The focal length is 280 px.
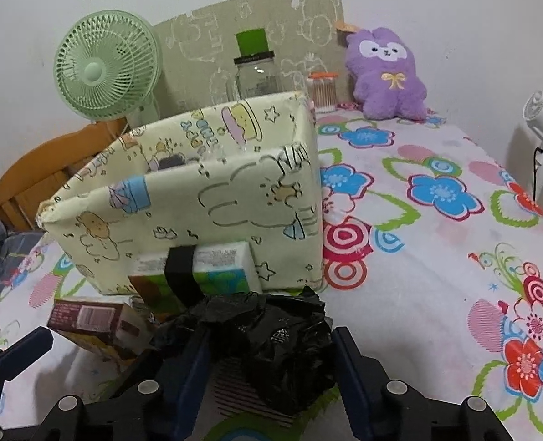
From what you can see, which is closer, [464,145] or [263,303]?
[263,303]

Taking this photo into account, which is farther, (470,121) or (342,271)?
(470,121)

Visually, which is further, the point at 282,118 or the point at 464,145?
the point at 464,145

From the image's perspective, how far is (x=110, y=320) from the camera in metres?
0.123

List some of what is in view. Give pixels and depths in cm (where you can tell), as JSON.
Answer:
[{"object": "crumpled black plastic bag", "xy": [274, 347], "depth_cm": 10.4}, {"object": "green fan", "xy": [106, 73], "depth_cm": 36.3}, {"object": "cream cartoon-print storage box", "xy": [206, 205], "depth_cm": 14.2}, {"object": "glass jar", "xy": [256, 78]}, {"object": "purple plush", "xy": [388, 73], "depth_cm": 41.4}]

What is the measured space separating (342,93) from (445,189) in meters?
0.406

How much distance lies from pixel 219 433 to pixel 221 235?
0.109 m

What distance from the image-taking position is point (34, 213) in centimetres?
82.8

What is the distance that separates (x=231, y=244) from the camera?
14.8 cm

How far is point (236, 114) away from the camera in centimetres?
25.6

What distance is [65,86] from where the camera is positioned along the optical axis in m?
0.375

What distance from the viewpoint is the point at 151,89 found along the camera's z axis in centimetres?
42.6

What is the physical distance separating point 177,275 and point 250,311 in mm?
52

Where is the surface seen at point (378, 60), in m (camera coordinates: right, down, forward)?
(0.186, -0.293, 0.419)

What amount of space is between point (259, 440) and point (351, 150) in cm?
33.2

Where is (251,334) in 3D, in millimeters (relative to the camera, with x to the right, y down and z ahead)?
(-8, 46, 107)

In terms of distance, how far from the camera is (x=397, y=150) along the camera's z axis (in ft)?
1.088

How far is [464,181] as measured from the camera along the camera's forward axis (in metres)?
0.255
